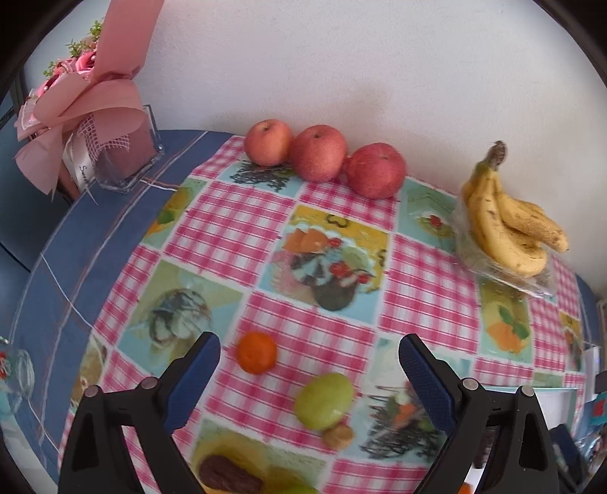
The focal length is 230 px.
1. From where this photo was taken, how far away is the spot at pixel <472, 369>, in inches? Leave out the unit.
7.2
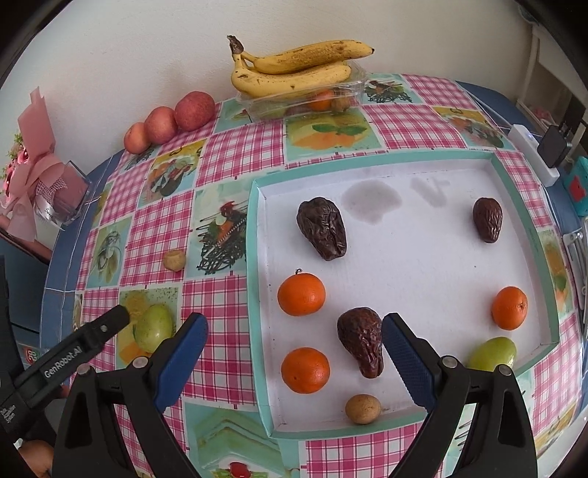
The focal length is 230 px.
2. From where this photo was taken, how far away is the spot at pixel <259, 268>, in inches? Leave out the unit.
7.7
